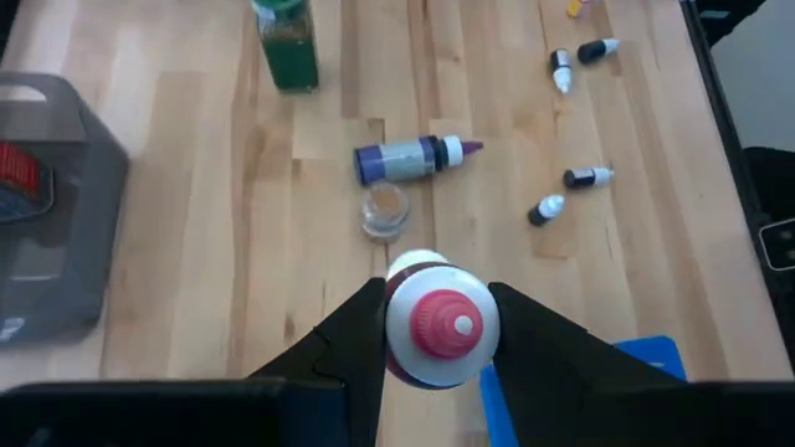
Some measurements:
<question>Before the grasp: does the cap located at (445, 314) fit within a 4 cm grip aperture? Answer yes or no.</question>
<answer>Yes</answer>
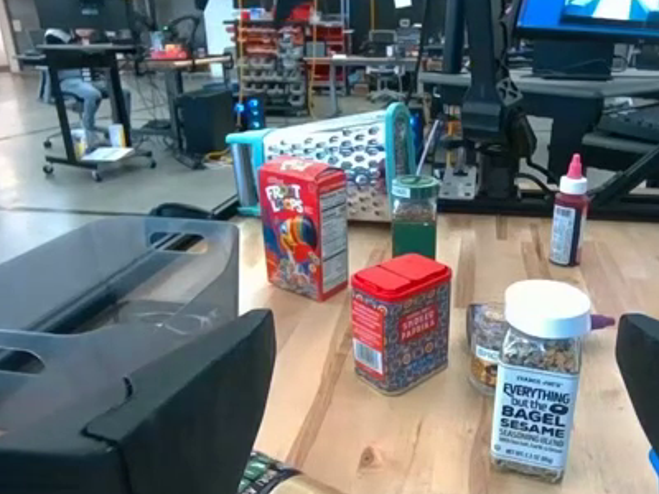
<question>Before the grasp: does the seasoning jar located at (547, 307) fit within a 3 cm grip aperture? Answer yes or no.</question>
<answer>No</answer>
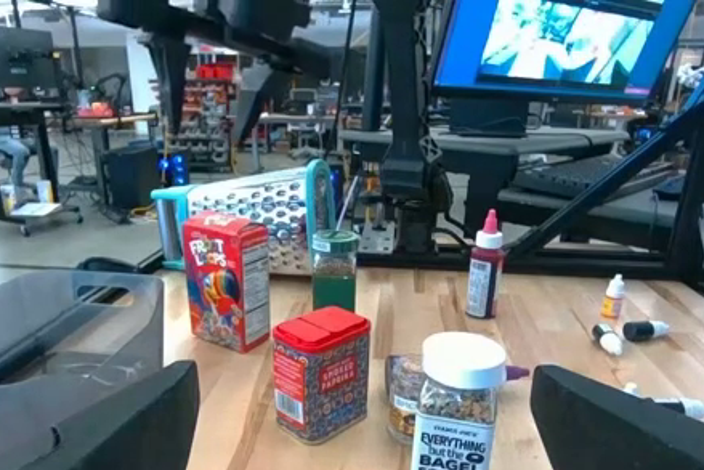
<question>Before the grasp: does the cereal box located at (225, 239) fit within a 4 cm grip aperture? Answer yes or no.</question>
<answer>No</answer>
